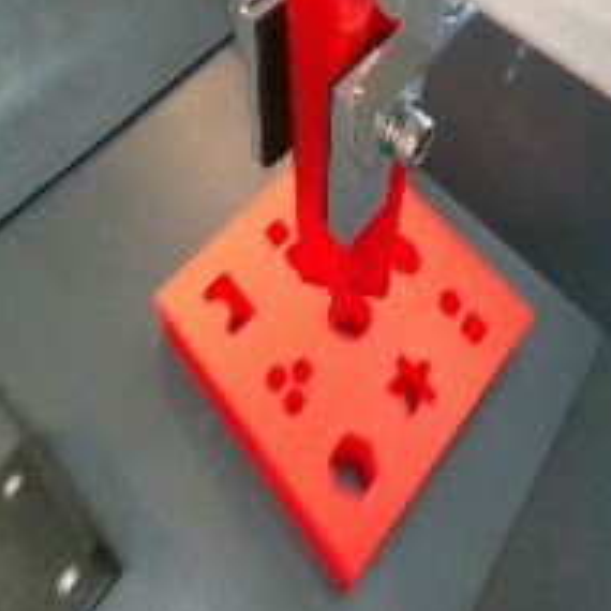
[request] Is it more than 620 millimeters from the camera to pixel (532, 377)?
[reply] no
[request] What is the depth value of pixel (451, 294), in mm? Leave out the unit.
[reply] 442
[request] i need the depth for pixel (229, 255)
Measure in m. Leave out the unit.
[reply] 0.440
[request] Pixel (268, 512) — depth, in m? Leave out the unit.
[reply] 0.410
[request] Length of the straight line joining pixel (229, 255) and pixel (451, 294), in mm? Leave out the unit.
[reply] 196
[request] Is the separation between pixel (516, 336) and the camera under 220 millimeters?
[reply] no
